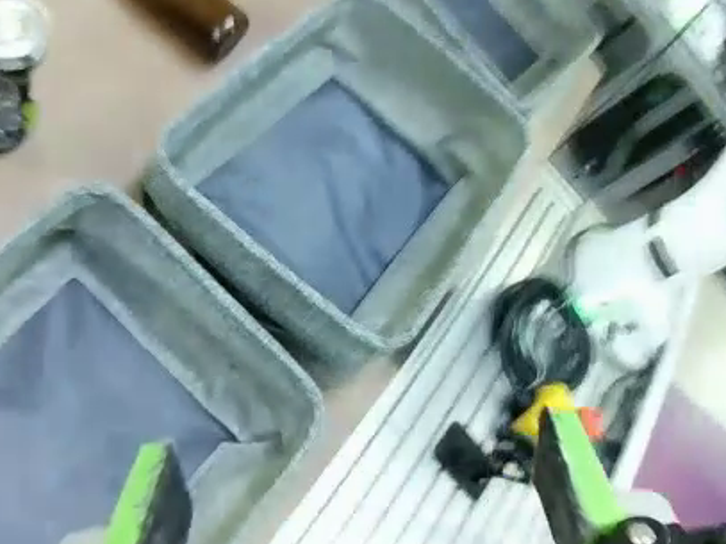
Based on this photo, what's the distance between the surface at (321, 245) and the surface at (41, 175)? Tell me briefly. About 9.2 inches apart.
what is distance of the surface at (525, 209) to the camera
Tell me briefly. Roughly 36.5 inches from the viewpoint.
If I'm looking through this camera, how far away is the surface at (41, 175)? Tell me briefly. Maybe 17.2 inches.
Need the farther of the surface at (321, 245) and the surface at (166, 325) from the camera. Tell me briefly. The surface at (321, 245).
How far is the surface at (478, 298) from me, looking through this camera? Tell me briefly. 32.1 inches, roughly.
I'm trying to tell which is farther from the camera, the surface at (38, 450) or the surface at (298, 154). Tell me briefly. The more distant is the surface at (298, 154).
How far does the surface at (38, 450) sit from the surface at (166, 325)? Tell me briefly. It comes to 4.9 inches.
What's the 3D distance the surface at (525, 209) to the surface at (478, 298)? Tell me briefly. Around 7.4 inches.
